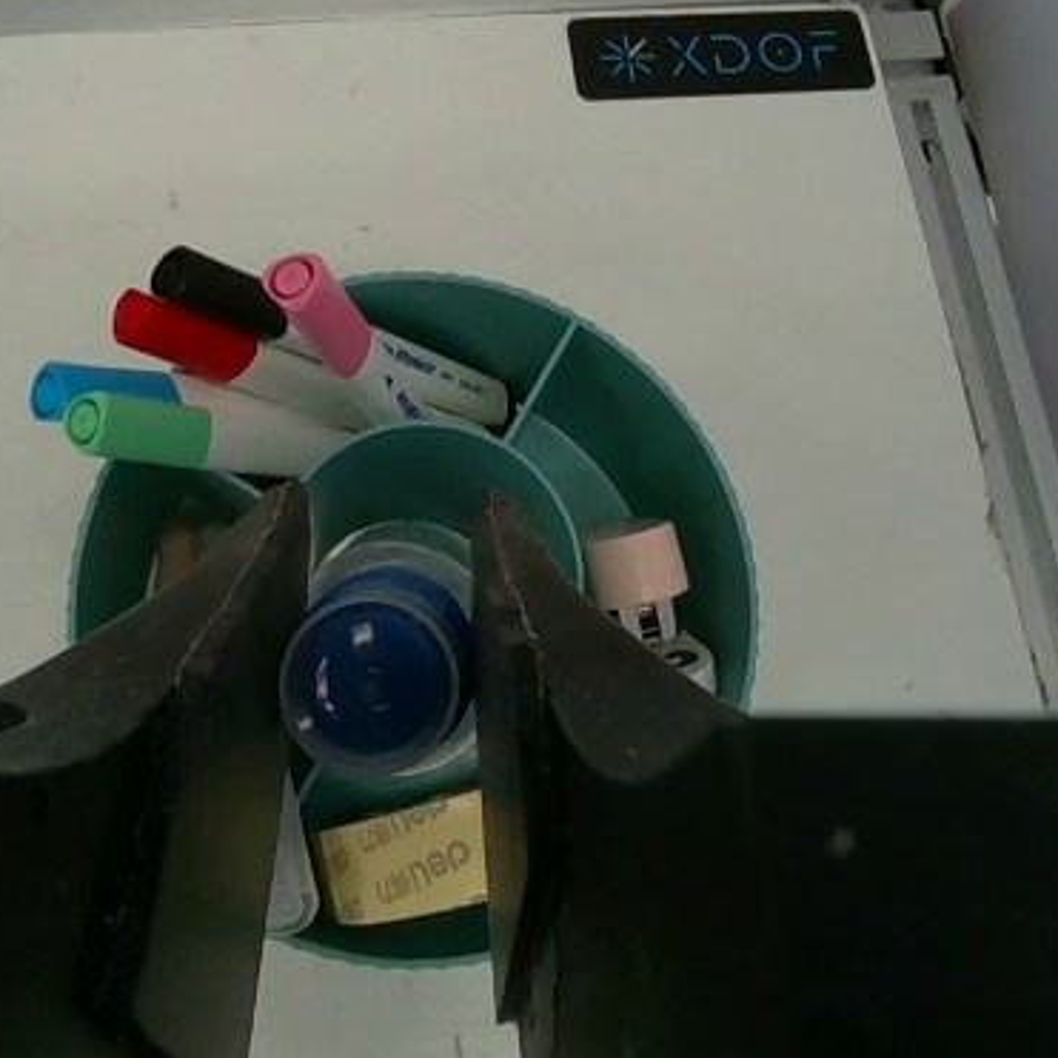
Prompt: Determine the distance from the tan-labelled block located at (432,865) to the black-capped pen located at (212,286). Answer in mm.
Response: About 120 mm, straight-line.

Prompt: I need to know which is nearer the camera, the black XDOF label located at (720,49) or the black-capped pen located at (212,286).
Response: Pretty sure it's the black-capped pen.

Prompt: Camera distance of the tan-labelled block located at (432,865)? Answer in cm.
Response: Its depth is about 19.9 cm.

